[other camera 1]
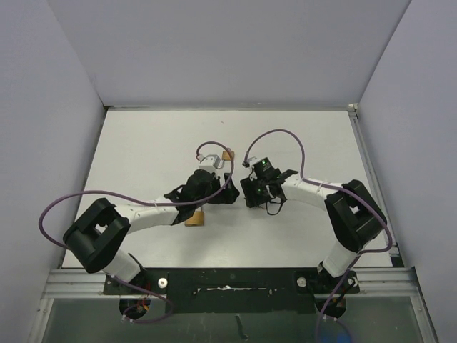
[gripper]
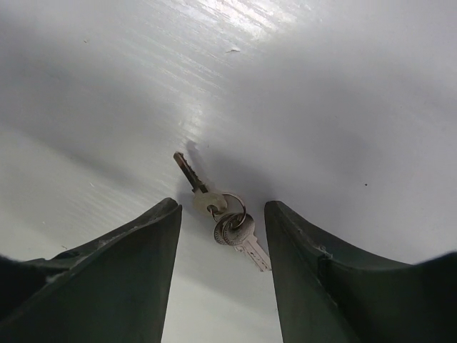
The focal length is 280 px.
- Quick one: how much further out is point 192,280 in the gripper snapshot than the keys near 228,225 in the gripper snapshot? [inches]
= 1.0
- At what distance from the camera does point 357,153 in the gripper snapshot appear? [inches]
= 5.3
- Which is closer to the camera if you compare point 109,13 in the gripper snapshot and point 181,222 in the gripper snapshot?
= point 109,13 in the gripper snapshot
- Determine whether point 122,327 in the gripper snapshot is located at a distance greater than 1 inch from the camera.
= Yes
